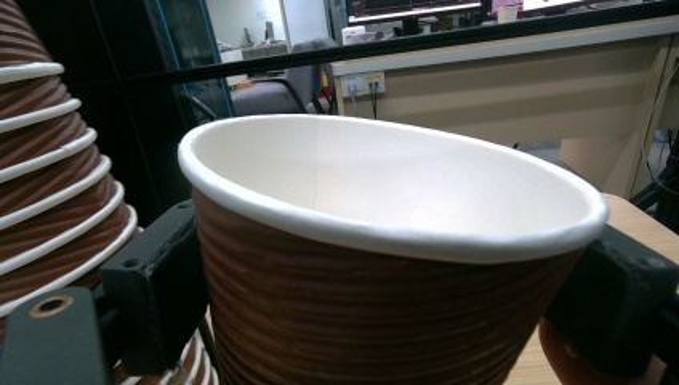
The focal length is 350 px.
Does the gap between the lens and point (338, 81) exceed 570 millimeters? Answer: yes
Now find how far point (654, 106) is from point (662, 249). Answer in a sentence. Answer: The direct distance between point (662, 249) and point (654, 106) works out to 1418 millimeters.
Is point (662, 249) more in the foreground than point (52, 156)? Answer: no
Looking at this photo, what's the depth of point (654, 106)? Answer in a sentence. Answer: Point (654, 106) lies at roughly 1304 millimeters from the camera.
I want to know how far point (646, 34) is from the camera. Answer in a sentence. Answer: From where the picture was taken, point (646, 34) is about 1195 millimeters away.
